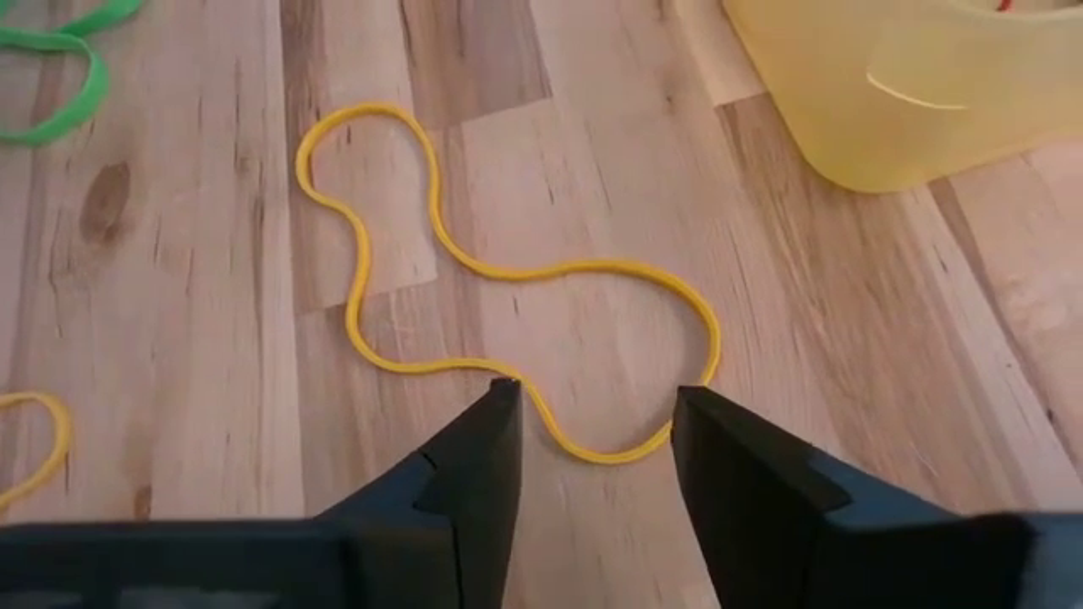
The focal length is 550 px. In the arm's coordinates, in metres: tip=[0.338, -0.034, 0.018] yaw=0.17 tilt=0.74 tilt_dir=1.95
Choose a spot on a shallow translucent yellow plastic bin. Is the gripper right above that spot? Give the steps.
Shallow translucent yellow plastic bin: pixel (923, 87)
Where the gripper would land: (616, 422)
Error right in the image ~ 0.059 m
Error up in the image ~ 0.049 m
Image right, in the arm's axes = (cos(yaw), sin(yaw)) = (cos(0.17), sin(0.17)) = (0.986, 0.169)
Image up, in the arm's axes = (-sin(yaw), cos(yaw)) = (-0.169, 0.986)
Move = error right * image right + error up * image up = 0.059 * (0.986, 0.169) + 0.049 * (-0.169, 0.986) = (0.050, 0.058) m
Target = tip + move = (0.338, -0.034) + (0.050, 0.058) = (0.388, 0.024) m
Distance to move = sqrt(0.050**2 + 0.058**2) = 0.077 m
Lined up (within 0.02 m)? 0.077 >= 0.02, so no
